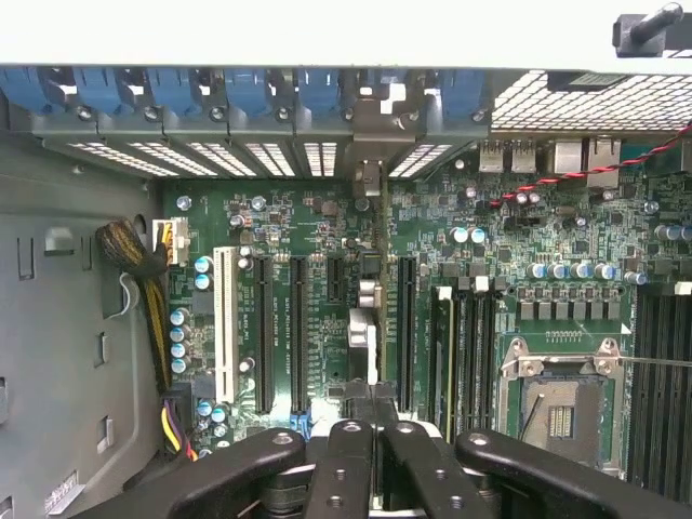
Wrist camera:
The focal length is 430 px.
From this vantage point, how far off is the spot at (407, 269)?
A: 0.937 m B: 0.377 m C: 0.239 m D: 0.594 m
C
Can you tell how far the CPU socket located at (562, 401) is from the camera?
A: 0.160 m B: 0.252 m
B
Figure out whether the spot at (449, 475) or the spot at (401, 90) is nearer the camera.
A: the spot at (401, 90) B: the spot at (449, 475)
B
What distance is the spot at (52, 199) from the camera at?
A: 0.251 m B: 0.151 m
B
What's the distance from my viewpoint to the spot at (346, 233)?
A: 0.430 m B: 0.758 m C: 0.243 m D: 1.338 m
C
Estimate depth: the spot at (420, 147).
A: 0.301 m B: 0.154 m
B
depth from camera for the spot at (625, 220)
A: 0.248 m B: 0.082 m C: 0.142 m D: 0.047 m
A
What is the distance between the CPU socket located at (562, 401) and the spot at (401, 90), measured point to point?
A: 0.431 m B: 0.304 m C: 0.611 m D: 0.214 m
D
